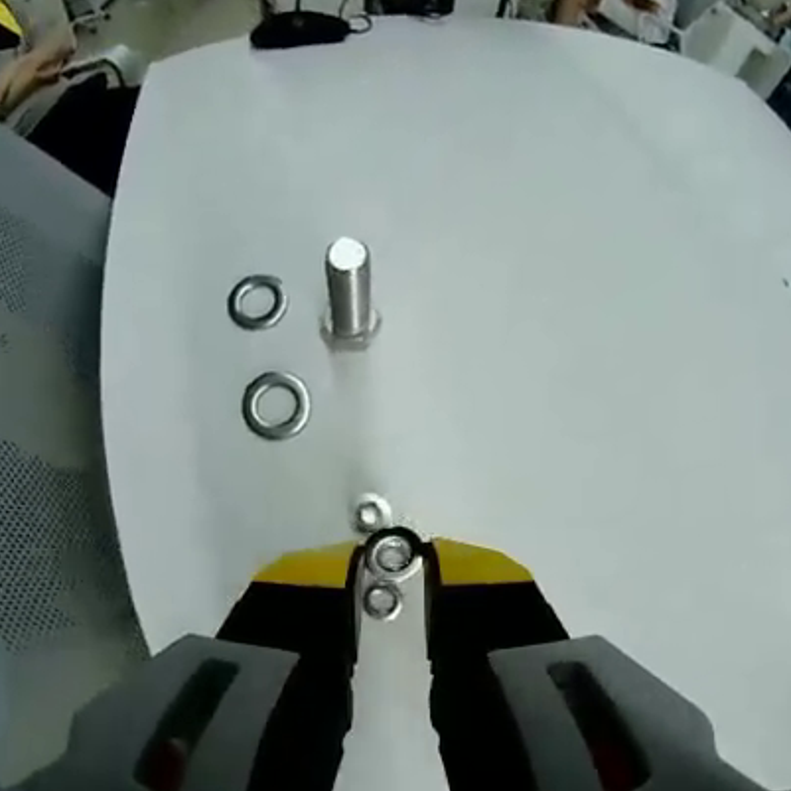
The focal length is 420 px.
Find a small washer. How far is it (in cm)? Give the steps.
Location: (273, 379)
Edges: (276, 371), (276, 438)
Span in the image = 438 - 371 = 67 px
True span ≈ 3.6 cm
Distance = focal length * true span / span in the image = 420 * 3.6 / 67 = 22.6 cm
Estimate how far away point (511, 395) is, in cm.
22.1
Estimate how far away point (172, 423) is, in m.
0.209
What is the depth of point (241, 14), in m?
2.015
